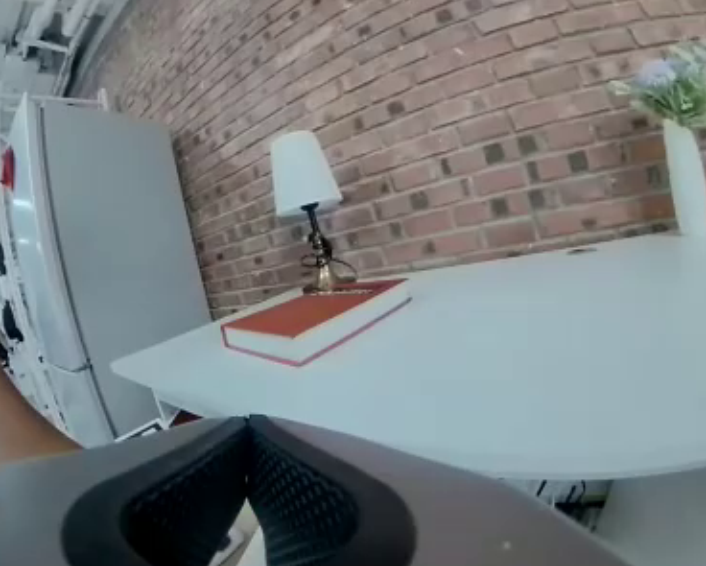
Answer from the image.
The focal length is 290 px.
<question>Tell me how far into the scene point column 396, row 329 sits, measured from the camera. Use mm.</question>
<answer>Roughly 374 millimetres</answer>
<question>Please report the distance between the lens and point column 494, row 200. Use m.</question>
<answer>Roughly 0.671 metres</answer>
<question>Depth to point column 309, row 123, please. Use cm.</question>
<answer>Roughly 78.3 centimetres</answer>
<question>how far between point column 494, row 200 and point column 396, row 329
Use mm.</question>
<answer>Roughly 470 millimetres</answer>
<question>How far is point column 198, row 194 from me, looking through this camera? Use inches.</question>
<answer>Roughly 39.6 inches</answer>
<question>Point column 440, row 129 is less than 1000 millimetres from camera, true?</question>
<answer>Yes</answer>
